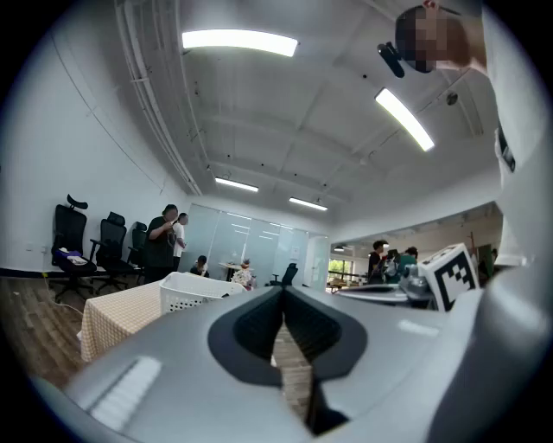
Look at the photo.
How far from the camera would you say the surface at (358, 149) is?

2412 millimetres

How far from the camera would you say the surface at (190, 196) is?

3854 millimetres

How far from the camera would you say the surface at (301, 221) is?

4673 millimetres

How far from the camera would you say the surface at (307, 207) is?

4870 millimetres

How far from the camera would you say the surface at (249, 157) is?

3391 millimetres

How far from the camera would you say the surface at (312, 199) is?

4788 millimetres

